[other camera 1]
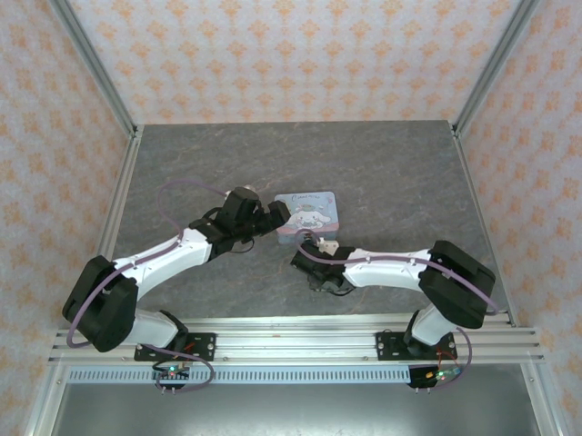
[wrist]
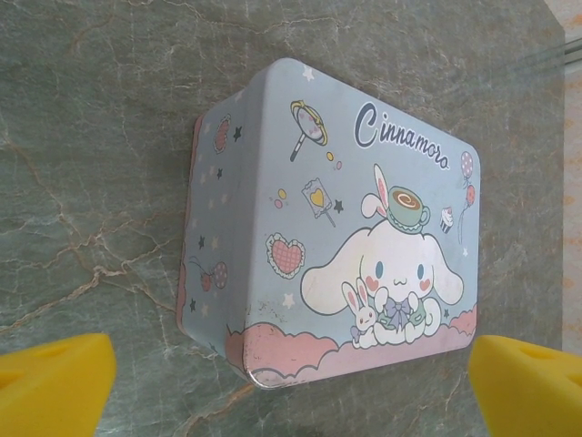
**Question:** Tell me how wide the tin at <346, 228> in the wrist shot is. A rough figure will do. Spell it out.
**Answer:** one hundred twenty-eight millimetres

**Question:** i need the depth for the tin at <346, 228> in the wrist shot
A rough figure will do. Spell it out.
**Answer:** one hundred fifty-eight millimetres

